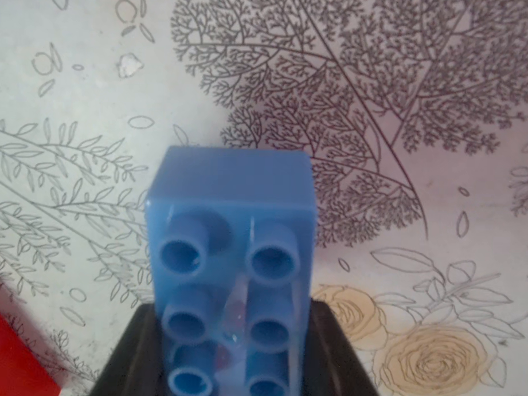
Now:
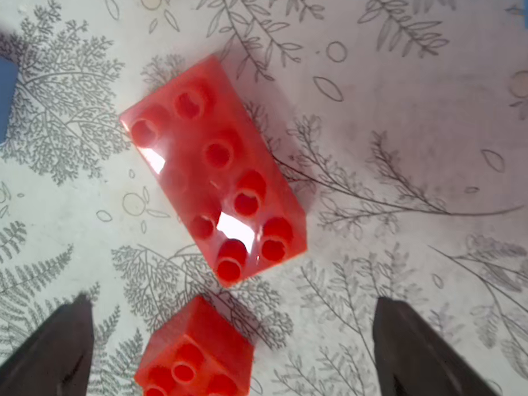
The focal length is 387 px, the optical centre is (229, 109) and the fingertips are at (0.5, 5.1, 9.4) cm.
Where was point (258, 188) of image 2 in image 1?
out of view
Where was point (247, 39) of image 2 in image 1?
[0, 273]
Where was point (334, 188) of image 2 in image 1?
[82, 377]
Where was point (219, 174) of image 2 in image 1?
out of view
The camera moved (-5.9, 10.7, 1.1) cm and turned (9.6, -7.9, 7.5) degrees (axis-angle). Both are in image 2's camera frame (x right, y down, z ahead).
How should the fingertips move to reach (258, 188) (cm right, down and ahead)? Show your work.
Match in image 1: out of view, so can't triangulate
Estimated depth: about 11.4 cm
Right of the camera = (x - centre x) * depth / focal length = (258 - 229) * 11.4 / 387 = 0.9 cm
Down from the camera = (y - centre y) * depth / focal length = (188 - 109) * 11.4 / 387 = 2.3 cm
From the fingertips = (right, down, depth) - fingertips = (0.9, 2.3, 11.4) - (0.5, 5.1, 9.4) = (0.4, -2.8, 2.0) cm
Would the fingertips close on that exact spot? no
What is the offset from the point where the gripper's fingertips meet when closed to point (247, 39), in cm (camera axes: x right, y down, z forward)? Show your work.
Match in image 1: (0, 273)
Lens distortion: small
Corrected for the turn = (0, 273) rotated by (-9.6, 7.9, -7.5) degrees = (77, 368)
Shift in y = 368 - 39 = 329 px
Pixels from centre = 368 - 109 = 259 px
Depth = (focal length * move down - pixels from centre * move ahead) / shift = (387 * 10.7 - 259 * 1.1) / 329 = (4140.9 - 284.9) / 329 = 3856 / 329 = 11.7 cm
Right of the camera = (x - centre x) * depth / focal length = (247 - 229) * 11.7 / 387 = 0.5 cm
Down from the camera = (y - centre y) * depth / focal length = (39 - 109) * 11.7 / 387 = -2.1 cm
From the fingertips = (right, down, depth) - fingertips = (0.5, -2.1, 11.7) - (0.5, 5.1, 9.4) = (0.0, -7.2, 2.3) cm
Would the fingertips close on that exact spot? no
